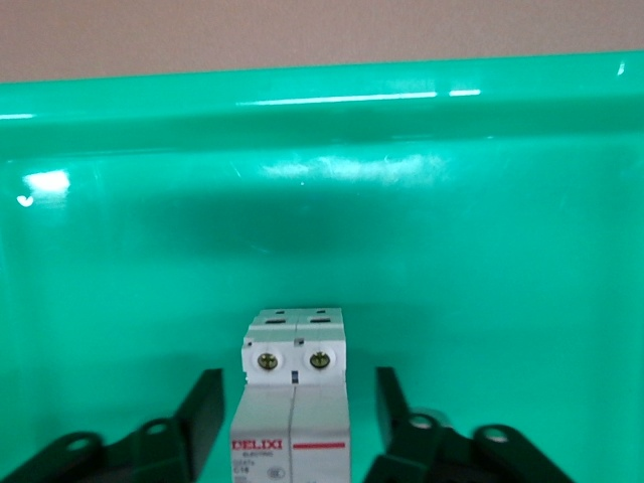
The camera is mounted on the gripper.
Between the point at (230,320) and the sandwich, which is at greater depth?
Not found
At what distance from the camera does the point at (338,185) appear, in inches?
6.5 inches
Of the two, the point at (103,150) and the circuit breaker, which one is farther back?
The point at (103,150)
